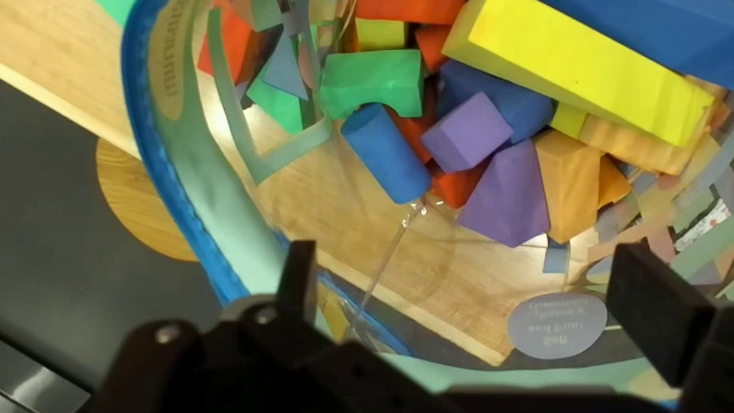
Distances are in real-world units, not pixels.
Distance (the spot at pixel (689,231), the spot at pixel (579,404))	0.287m
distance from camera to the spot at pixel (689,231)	0.328m
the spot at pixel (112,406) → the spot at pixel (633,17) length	0.327m
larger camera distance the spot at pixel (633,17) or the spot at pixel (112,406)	the spot at pixel (633,17)
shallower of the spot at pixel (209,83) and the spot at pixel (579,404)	the spot at pixel (579,404)
